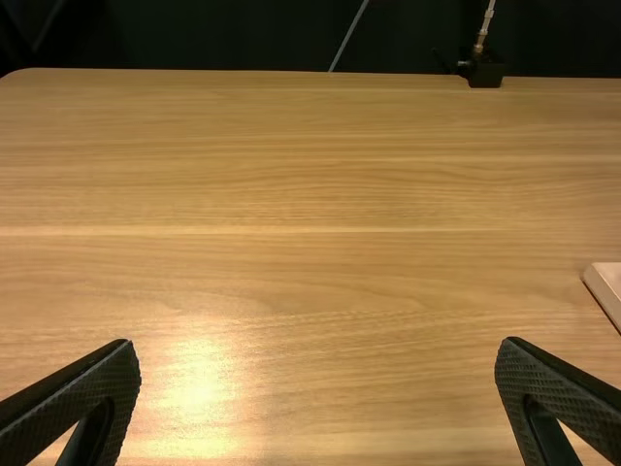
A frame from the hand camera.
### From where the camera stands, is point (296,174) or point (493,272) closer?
point (493,272)

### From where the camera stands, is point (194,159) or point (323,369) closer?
point (323,369)

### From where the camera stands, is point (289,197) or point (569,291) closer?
point (569,291)

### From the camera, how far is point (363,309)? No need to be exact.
approx. 257 millimeters

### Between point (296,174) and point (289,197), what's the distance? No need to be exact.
approx. 38 millimeters

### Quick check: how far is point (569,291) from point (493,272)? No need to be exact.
approx. 53 millimeters

